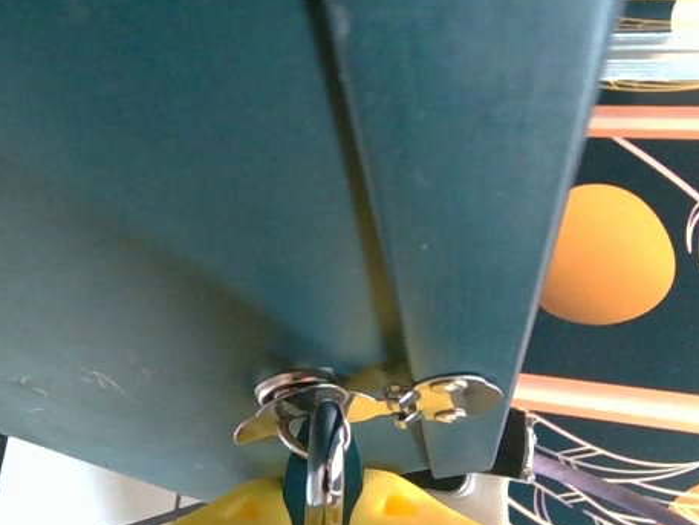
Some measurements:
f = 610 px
(1) How far does the camera sit from the surface at [514, 424] (mm)?
Solution: 215 mm.
(2) How far does the camera sit from the surface at [620, 215] (mm)?
Solution: 762 mm.
(3) How far does the camera sit from the surface at [292, 516] (mm)?
Solution: 78 mm.
(4) How far does the camera sit from the surface at [597, 211] (mm)?
Solution: 768 mm.
(5) How far does the camera sit from the surface at [357, 518] (mm)?
Solution: 77 mm.
(6) How far does the camera sit from the surface at [539, 493] (mm)?
Solution: 701 mm.
